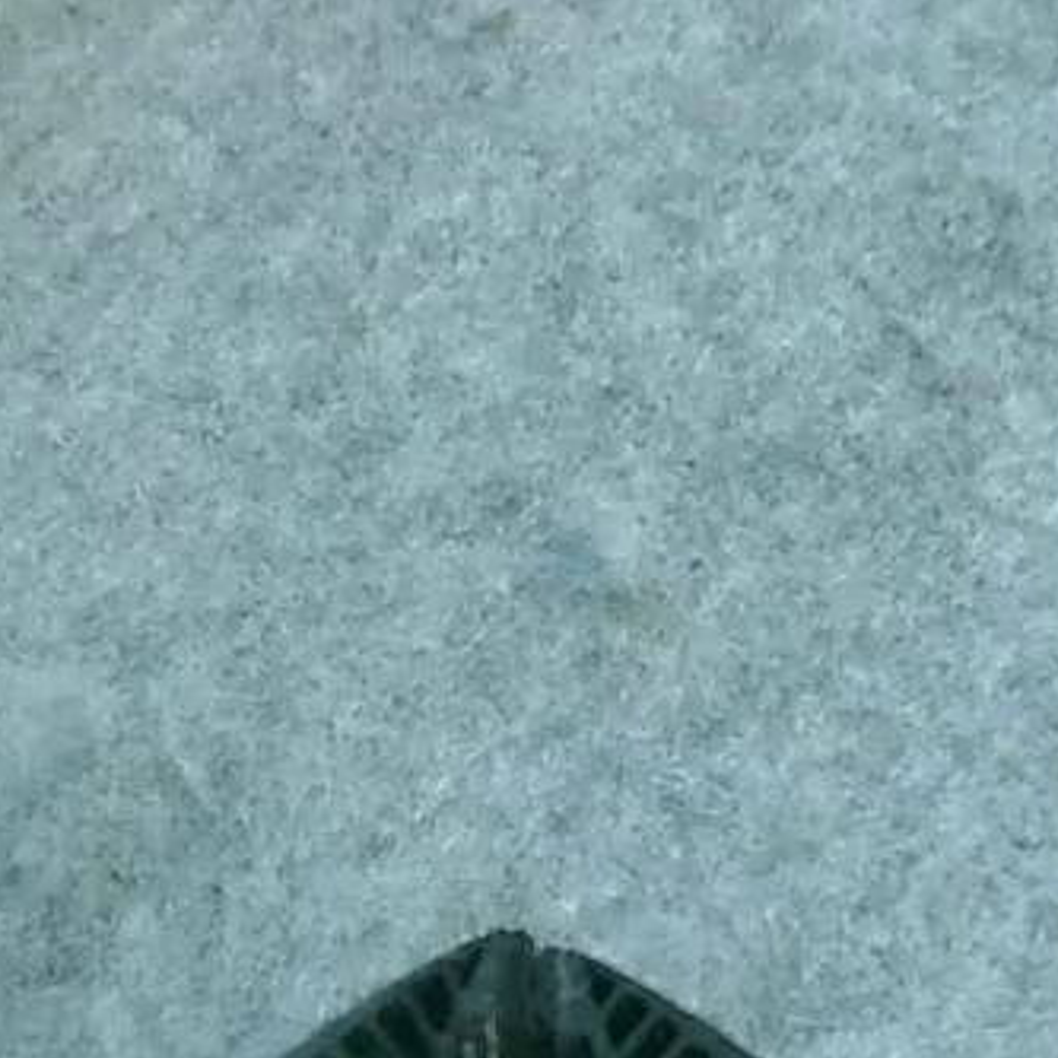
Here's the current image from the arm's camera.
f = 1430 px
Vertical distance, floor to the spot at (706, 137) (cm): 0.0
